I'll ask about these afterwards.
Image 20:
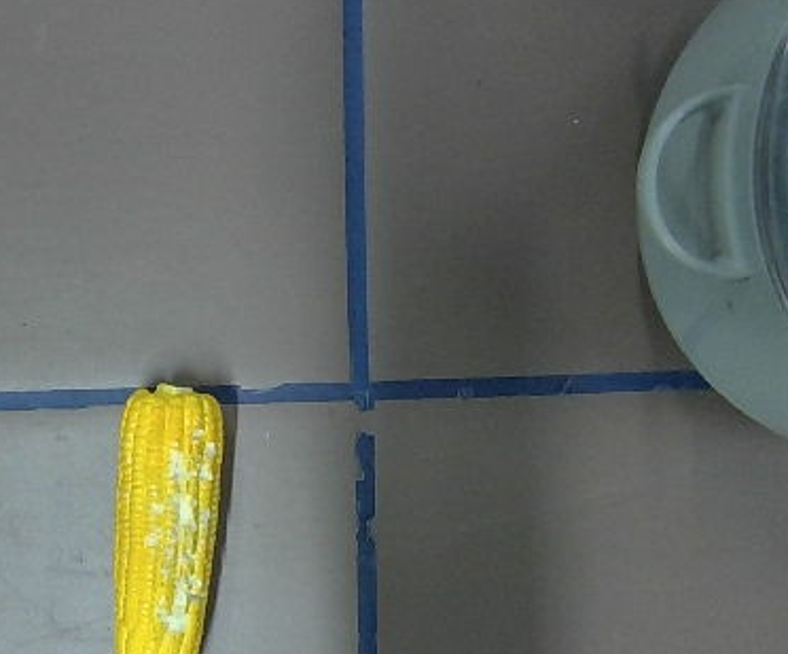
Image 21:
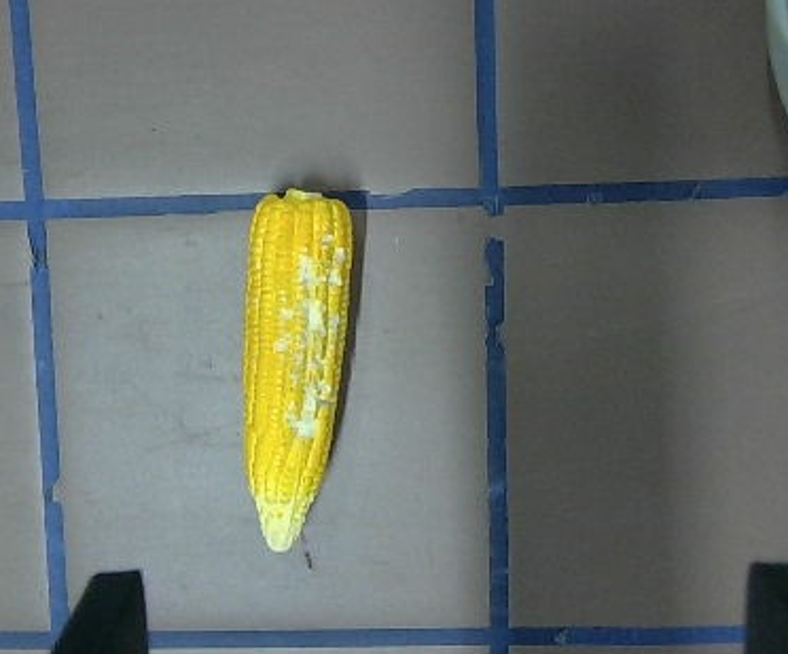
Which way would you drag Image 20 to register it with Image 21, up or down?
up
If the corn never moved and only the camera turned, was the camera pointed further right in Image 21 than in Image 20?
no
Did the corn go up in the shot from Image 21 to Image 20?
no
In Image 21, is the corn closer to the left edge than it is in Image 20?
no
